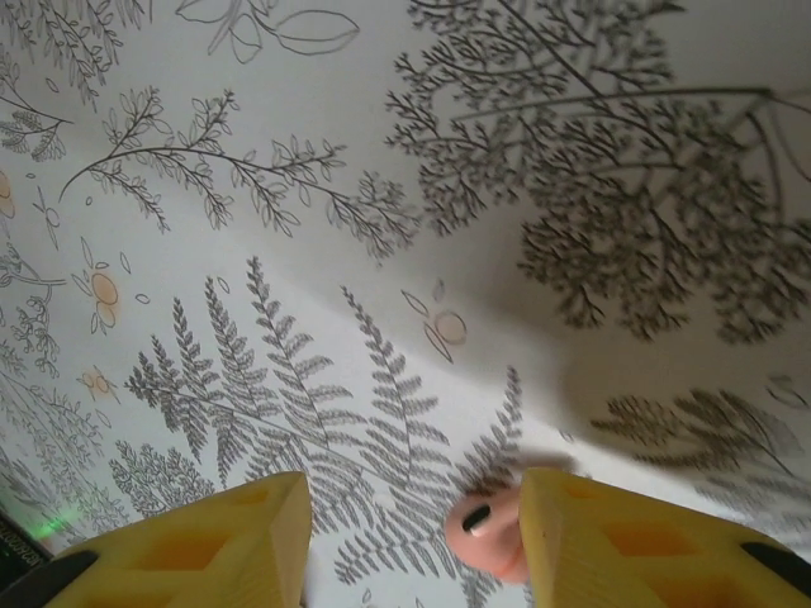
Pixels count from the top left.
I need to line up with the salmon-pink charging case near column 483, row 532. How far sideways, in centimeters? Positive means right.
+1.5

From this vantage point, how far off is the salmon-pink charging case, in centimeters?
10.7

